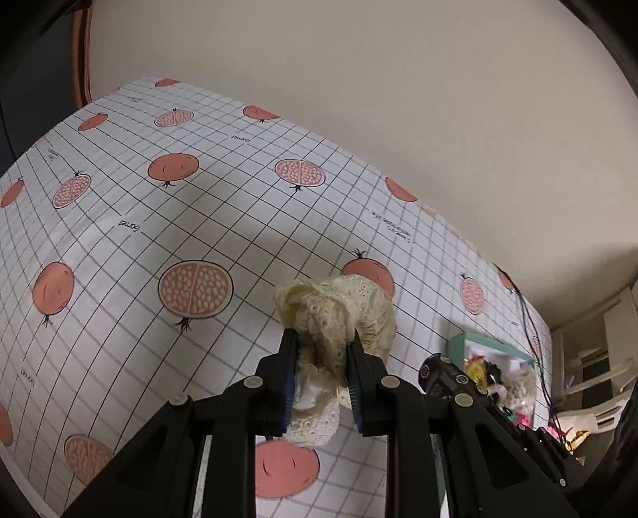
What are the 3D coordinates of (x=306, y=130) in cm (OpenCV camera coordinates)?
(-2.0, -25.3, 37.8)

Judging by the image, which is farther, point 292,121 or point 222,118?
point 292,121

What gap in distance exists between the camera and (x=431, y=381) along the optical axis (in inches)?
6.66

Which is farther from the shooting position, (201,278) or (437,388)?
(201,278)

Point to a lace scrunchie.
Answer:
[339, 307]

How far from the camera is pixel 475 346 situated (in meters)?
0.268

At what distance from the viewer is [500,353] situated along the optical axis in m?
0.278

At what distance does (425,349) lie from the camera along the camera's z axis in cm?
25.7

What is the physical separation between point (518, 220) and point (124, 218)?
0.628 metres

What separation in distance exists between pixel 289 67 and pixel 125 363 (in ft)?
1.626

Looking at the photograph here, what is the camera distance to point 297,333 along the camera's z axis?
113mm

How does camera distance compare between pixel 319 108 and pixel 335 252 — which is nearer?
pixel 335 252

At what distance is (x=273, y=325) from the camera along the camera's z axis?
215 mm

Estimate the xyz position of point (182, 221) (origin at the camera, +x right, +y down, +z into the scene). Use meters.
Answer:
(-0.145, -0.057, 0.229)

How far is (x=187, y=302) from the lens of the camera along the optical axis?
0.644 ft

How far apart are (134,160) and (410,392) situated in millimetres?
383

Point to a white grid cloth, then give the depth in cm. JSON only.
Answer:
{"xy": [239, 222], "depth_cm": 25.1}

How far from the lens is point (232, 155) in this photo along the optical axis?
0.296 meters

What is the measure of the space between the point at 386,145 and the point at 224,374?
0.411 metres
